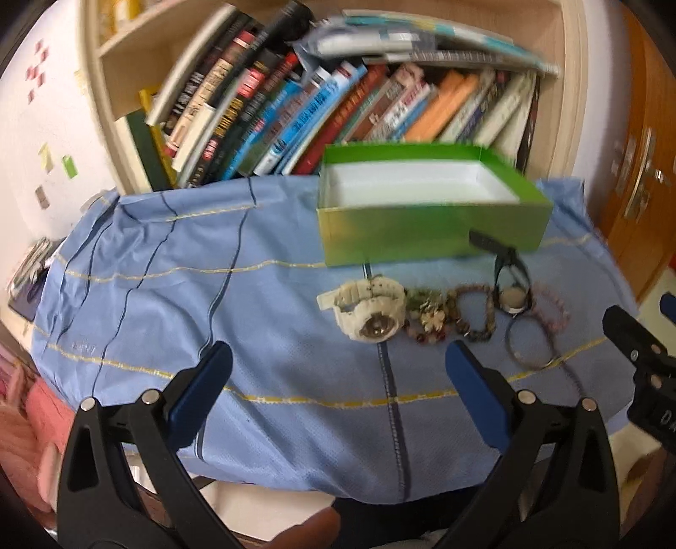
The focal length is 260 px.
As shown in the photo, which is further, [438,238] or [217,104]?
[217,104]

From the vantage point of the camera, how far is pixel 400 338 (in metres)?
0.22

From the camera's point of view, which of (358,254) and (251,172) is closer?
(358,254)

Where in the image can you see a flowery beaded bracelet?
(427,317)

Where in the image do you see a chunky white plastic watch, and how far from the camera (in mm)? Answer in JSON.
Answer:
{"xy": [370, 315], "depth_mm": 196}

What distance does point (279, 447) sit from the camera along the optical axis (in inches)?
5.88

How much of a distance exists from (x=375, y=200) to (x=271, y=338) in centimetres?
25.8

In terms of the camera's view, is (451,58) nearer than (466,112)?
Yes

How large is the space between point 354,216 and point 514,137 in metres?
0.38

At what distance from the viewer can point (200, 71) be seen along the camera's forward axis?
0.29m

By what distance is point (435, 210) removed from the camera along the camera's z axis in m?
0.23

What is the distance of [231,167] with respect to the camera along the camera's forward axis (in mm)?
395

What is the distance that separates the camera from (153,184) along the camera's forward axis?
38.7 cm

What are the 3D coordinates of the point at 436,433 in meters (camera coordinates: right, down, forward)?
(0.071, 0.119, 0.151)

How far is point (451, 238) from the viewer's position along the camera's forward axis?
0.26 metres

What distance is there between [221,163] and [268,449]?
42.1 cm

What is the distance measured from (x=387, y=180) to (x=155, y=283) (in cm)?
39.3

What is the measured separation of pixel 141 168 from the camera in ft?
1.16

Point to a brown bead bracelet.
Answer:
[473, 315]

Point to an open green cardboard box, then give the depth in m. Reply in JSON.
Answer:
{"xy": [427, 237], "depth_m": 0.256}

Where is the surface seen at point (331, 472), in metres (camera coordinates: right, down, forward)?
(-0.005, 0.138, 0.136)
